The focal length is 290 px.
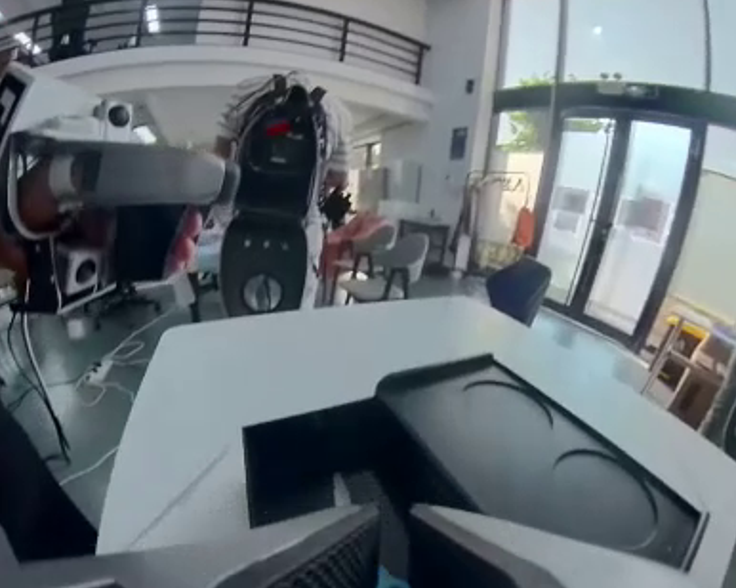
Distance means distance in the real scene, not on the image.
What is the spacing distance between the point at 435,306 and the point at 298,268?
599 mm

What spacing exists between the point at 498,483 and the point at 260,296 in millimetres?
1115

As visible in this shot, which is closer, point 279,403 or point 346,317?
point 279,403

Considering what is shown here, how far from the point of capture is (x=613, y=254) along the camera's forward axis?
2.590 metres

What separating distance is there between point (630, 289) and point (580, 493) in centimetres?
348.3

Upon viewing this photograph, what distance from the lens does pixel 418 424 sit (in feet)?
0.731

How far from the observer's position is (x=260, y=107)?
0.904 m

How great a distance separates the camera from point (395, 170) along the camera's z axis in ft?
15.408

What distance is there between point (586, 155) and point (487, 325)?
11.445 ft

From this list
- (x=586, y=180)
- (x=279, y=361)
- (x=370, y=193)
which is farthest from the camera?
(x=370, y=193)

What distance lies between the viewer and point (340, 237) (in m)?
2.736

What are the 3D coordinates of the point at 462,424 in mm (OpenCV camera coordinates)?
(82, 111, 223)

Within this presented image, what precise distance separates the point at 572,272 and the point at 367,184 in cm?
349.7

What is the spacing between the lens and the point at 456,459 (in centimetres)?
18.9

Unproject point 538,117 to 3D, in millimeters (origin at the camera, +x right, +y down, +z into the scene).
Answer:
(2039, -2316, 3144)

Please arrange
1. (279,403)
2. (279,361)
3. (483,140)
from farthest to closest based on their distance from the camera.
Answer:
(483,140) > (279,361) > (279,403)

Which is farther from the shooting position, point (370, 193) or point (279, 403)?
point (370, 193)

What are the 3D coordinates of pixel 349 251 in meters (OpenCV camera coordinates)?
(-0.170, -0.405, 2.763)

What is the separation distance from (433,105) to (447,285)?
2.926 meters

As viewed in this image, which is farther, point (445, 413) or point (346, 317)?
point (346, 317)

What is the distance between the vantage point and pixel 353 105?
13.650ft

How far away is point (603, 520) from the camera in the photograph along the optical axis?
126mm

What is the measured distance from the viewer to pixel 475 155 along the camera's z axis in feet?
12.560
